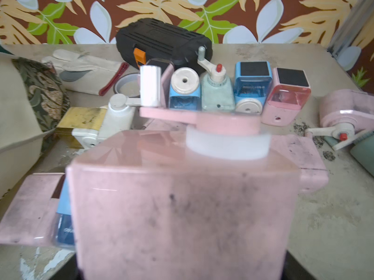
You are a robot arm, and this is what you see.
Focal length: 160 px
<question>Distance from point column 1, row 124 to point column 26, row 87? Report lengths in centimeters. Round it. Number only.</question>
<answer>7</answer>
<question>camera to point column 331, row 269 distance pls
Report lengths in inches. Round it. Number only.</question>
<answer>8</answer>
